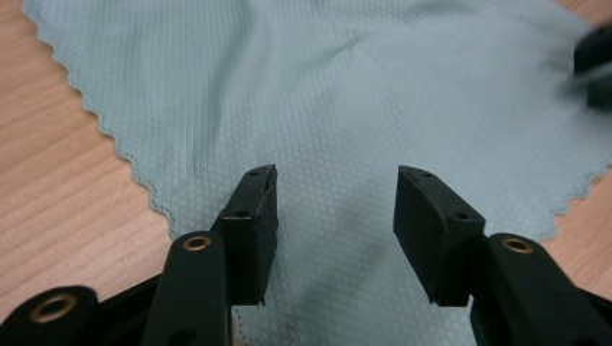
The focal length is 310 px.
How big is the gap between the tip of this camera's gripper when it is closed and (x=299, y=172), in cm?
1.9

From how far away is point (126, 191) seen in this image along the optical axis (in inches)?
4.61

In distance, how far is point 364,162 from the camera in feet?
0.429

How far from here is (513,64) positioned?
6.41 inches

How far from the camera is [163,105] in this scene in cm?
13.5

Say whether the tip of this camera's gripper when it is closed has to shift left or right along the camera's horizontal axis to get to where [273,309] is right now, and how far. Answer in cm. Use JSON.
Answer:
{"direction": "left", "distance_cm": 2.0}

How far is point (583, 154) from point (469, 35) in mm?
82

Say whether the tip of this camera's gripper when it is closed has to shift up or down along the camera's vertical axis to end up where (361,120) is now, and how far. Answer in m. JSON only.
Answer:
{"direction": "up", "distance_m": 0.031}

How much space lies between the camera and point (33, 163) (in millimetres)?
119

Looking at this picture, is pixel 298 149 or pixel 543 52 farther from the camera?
pixel 543 52

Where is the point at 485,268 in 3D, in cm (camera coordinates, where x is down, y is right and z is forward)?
(2.0, 3.8, 6.6)

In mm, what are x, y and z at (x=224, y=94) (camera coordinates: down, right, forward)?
(-35, -37, 140)

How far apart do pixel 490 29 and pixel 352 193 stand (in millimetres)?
132

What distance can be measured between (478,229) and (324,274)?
5.7 centimetres

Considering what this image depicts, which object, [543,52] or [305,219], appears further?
[543,52]

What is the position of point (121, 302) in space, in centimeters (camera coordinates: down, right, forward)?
(2.6, -3.7, 6.2)

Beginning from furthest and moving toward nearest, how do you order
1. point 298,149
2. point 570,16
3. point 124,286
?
1. point 570,16
2. point 298,149
3. point 124,286

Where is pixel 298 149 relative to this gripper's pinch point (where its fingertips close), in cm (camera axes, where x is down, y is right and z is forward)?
(-1.8, -1.3, 1.7)

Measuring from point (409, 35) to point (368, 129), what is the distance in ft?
0.217

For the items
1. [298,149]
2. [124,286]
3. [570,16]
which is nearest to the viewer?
[124,286]

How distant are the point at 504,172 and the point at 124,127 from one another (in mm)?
161

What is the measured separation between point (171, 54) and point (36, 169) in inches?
2.89

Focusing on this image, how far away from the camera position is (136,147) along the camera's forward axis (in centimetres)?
12.5

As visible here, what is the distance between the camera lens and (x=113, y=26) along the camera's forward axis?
153 mm

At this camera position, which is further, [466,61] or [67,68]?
[466,61]

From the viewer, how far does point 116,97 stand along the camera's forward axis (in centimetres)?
13.5

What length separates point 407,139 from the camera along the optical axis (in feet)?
0.450
